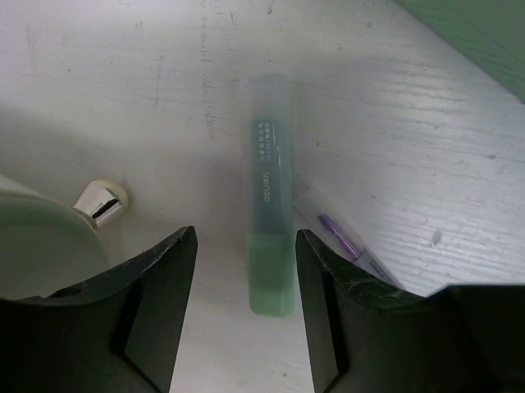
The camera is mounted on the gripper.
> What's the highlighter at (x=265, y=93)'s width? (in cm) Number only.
2
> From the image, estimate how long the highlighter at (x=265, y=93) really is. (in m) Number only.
0.12
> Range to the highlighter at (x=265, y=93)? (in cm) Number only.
15
